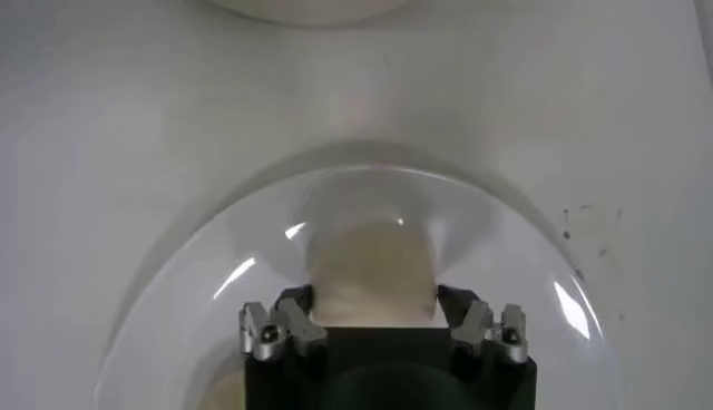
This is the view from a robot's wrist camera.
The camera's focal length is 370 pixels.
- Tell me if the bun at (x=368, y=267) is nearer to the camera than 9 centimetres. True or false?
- false
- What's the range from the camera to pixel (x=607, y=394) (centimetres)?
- Pixel (x=607, y=394) sits about 23.1 centimetres away.
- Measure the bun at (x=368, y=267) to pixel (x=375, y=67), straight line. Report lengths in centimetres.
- It comes to 13.9 centimetres.
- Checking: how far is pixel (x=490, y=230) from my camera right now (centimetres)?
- It's about 22.8 centimetres away.
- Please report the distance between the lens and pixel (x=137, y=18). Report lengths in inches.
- Around 9.5 inches.
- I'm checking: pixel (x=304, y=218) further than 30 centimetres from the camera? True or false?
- false
